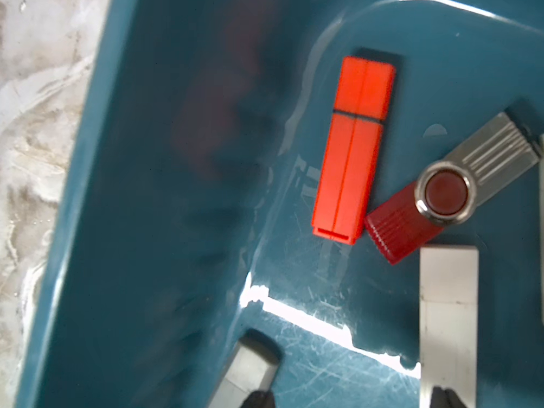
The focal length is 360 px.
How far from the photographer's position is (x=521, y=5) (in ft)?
0.296

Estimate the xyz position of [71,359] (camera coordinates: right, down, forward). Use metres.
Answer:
(-0.045, 0.034, 0.098)

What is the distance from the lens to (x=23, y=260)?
196 mm

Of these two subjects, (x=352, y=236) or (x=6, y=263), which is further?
(x=6, y=263)

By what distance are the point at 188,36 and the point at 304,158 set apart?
2.16 inches

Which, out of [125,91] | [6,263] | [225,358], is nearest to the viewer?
[125,91]

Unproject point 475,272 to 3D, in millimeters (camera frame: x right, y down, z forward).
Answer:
(62, 20, 101)

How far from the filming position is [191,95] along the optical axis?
0.305ft

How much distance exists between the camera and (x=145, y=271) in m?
0.106

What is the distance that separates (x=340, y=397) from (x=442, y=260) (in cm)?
6.2

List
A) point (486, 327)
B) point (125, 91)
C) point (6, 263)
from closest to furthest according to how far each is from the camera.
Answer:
1. point (125, 91)
2. point (486, 327)
3. point (6, 263)

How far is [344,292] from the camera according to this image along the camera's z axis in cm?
12.6

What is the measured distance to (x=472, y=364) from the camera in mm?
103

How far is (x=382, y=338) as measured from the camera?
122 mm

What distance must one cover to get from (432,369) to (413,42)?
0.318 ft

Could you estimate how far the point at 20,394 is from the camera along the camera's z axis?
9.7 cm

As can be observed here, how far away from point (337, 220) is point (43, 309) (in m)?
0.075

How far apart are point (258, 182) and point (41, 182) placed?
0.358 ft

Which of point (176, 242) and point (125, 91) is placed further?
point (176, 242)

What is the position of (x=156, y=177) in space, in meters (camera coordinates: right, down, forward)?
(-0.026, -0.006, 0.095)

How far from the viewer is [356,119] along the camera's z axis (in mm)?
112

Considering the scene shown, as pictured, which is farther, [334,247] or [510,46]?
[334,247]
